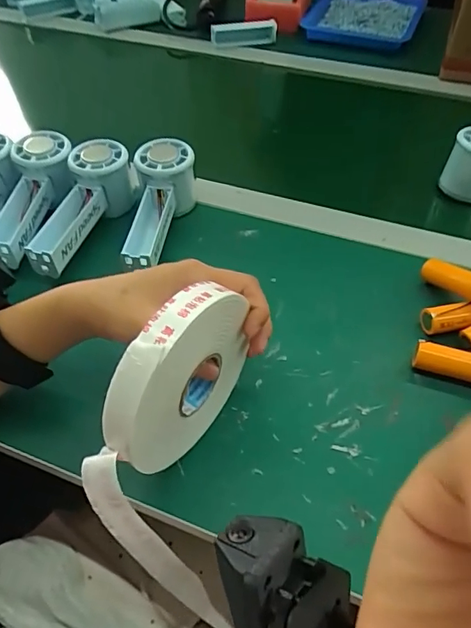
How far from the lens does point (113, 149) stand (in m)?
0.466

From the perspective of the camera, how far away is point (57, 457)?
1.087ft

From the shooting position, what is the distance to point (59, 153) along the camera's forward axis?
1.527ft

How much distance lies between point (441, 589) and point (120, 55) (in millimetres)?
969

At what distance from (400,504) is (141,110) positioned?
0.999 m

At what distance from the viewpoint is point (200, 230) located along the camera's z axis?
19.20 inches

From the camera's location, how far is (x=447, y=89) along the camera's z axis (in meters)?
0.704

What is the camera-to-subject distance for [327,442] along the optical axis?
0.339 m

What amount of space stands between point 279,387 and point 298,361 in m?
0.028

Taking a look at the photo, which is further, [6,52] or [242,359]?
[6,52]

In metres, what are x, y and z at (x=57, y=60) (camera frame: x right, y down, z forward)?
(-0.379, -0.540, 1.018)

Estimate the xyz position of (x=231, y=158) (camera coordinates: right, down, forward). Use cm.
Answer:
(-0.9, -33.4, 102.5)

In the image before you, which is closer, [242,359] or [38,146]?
[242,359]

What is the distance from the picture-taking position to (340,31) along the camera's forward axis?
0.755 meters

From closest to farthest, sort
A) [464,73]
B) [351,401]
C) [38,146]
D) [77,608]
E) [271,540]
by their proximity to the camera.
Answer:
[271,540]
[351,401]
[77,608]
[38,146]
[464,73]

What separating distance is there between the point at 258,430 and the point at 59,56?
98.7 cm

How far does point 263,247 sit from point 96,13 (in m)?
0.602

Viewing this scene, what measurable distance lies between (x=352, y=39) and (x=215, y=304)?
2.217ft

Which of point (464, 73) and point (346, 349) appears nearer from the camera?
point (346, 349)

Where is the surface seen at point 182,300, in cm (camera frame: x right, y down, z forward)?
(-2.8, -0.7, 25.7)

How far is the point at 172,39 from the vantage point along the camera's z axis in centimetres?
81.6

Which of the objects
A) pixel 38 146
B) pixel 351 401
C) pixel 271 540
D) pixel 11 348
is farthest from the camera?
pixel 38 146

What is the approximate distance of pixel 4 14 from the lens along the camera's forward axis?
2.859 ft
